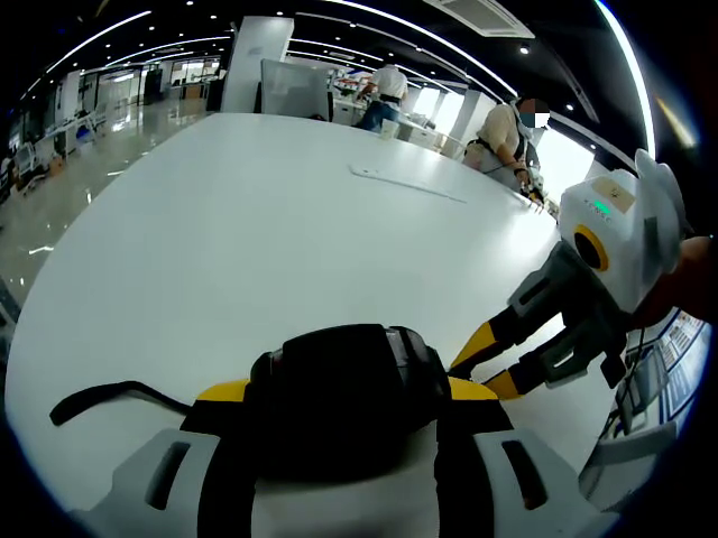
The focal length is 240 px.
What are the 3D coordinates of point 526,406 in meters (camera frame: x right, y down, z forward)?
(0.175, 0.131, 0.168)

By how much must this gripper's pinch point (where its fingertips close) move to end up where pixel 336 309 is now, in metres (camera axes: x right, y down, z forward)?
(-0.018, -0.031, 0.080)

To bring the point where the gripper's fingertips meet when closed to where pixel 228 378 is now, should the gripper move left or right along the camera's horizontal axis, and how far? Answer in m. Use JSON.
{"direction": "left", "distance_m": 0.084}

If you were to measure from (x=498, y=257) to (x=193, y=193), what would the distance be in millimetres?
502

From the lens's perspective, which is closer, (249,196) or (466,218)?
(249,196)

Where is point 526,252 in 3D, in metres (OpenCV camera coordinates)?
(0.421, -0.059, 0.471)

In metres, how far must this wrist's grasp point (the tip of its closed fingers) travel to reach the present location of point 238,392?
0.062

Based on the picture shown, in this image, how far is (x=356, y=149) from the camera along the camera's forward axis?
1.958 feet

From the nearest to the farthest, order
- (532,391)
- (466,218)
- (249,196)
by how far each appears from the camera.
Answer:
(532,391) → (249,196) → (466,218)

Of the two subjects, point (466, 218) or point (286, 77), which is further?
point (286, 77)

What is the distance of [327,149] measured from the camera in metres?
0.525

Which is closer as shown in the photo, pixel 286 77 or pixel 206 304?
pixel 206 304

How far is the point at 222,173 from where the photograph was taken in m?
0.310

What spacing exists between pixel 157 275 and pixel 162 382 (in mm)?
99

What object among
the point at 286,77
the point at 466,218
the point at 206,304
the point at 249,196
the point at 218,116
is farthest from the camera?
the point at 286,77

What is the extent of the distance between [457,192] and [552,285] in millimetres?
552

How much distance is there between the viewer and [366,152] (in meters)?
0.599

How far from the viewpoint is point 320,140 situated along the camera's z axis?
58.2 centimetres

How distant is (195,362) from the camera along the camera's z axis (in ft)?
0.413

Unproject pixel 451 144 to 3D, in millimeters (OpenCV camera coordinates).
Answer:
(2033, -2771, 4127)

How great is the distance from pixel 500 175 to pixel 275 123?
1279 millimetres

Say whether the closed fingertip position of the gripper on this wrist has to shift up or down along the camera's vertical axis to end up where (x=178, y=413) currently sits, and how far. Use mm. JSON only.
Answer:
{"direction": "down", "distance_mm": 24}

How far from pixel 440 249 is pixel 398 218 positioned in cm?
7.9

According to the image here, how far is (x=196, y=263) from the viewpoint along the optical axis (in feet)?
0.595

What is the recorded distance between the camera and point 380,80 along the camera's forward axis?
5.919ft

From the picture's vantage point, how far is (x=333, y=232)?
273 mm

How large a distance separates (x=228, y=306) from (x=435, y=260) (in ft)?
0.803
